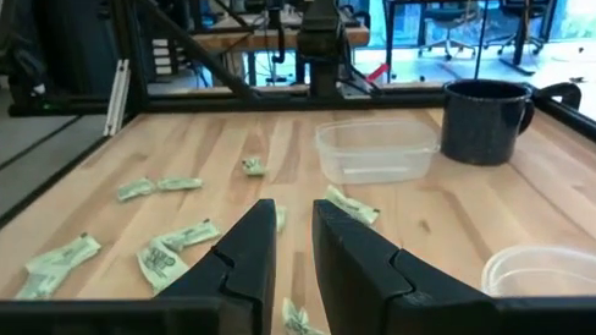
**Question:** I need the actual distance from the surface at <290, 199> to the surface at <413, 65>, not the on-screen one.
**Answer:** Roughly 367 cm.

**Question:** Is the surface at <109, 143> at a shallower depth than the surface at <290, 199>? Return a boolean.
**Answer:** False

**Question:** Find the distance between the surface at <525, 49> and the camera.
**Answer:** Roughly 408 cm.

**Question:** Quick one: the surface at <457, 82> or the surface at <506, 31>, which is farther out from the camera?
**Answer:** The surface at <506, 31>.

